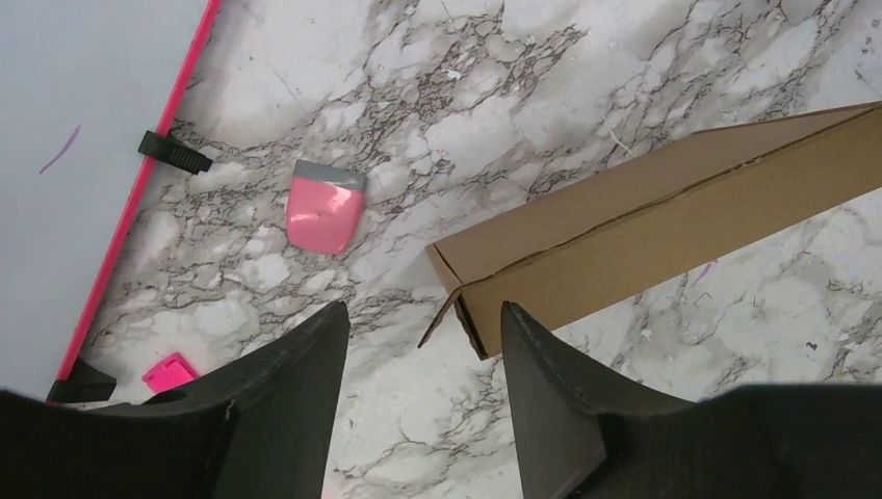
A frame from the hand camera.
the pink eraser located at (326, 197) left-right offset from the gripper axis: left: 6 centimeters
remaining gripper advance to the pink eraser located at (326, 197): 12 centimeters
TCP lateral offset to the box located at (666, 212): right: 9 centimeters
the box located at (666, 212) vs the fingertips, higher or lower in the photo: higher
